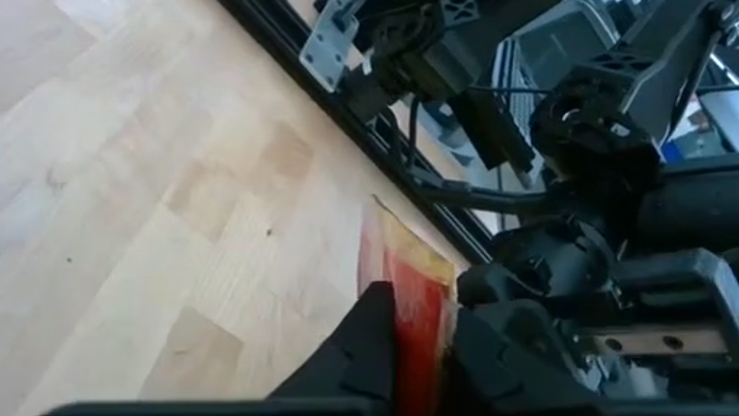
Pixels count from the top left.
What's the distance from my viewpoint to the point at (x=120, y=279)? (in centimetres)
Roughly 25.9 centimetres from the viewpoint.
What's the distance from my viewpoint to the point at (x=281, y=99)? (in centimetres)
Roughly 45.5 centimetres from the viewpoint.
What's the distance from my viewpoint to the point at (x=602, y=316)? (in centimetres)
Roughly 18.3 centimetres from the viewpoint.
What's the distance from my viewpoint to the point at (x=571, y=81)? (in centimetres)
Roughly 29.6 centimetres from the viewpoint.
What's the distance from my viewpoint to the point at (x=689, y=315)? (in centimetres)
Roughly 16.3 centimetres from the viewpoint.
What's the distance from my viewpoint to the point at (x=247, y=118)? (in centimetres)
Roughly 40.4 centimetres from the viewpoint.
